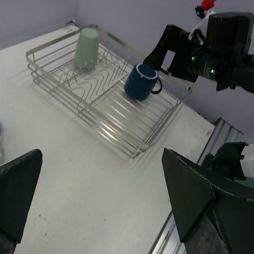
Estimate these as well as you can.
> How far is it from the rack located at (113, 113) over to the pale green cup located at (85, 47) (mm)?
217
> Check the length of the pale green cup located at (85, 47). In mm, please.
130
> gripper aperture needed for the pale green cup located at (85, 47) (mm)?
69
